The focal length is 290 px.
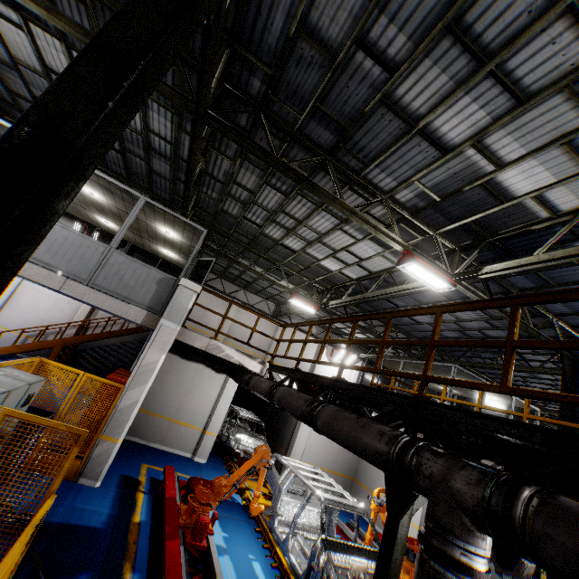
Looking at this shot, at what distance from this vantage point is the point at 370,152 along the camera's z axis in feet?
21.9

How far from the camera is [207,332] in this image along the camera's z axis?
20.0 metres

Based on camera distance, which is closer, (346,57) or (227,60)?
(346,57)

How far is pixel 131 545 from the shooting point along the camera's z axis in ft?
18.0

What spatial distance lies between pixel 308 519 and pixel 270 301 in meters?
15.3

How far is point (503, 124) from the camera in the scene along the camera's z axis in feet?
16.8

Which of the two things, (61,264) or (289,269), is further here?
(289,269)

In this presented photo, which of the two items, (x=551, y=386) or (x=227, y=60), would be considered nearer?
(x=227, y=60)

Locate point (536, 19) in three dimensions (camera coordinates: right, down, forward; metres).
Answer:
(3.27, -3.57, 3.83)

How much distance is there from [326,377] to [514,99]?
5.84 metres

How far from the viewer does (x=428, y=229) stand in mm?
8070

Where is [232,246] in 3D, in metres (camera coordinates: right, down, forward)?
(-2.93, -2.23, 15.02)

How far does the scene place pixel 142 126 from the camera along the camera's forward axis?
8.85 meters

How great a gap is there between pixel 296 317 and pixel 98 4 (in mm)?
19224

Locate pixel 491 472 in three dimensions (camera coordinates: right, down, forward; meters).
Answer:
(1.63, 1.48, 2.34)

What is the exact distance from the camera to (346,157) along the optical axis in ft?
23.2

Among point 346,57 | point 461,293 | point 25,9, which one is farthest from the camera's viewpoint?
point 461,293

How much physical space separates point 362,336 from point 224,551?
677 inches

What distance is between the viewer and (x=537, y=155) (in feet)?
17.7

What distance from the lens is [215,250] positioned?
13375 mm

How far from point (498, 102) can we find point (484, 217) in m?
3.01

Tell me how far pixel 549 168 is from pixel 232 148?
7340 mm

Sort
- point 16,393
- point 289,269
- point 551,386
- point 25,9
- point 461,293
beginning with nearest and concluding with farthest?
1. point 16,393
2. point 25,9
3. point 461,293
4. point 289,269
5. point 551,386
